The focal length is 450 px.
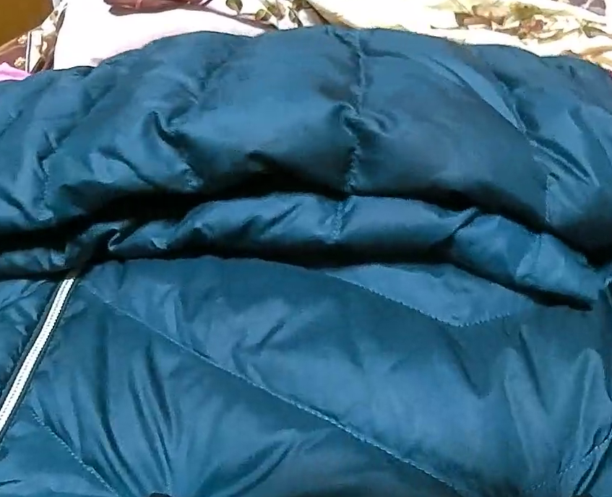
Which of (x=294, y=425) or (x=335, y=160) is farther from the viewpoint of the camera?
(x=335, y=160)

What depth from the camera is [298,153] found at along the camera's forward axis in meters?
0.137

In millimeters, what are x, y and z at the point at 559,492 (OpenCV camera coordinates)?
(61, 55, 81)

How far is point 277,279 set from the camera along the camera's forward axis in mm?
146

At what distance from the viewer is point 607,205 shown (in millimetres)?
130

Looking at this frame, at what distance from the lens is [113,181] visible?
0.472ft

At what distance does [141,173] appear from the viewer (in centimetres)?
14.3

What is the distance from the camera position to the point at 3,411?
126 mm

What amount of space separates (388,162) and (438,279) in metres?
0.042

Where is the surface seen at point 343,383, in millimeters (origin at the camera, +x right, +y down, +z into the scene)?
(10, 35, 111)

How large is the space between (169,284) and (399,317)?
0.079 m

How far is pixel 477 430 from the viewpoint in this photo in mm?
96

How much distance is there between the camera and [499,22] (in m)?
0.704

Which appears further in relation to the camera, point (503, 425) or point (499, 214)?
point (499, 214)

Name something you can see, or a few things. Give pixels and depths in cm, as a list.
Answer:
- white zipper (6, 412): 12.5 cm

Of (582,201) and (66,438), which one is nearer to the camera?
(66,438)

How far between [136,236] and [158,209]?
0.046 ft
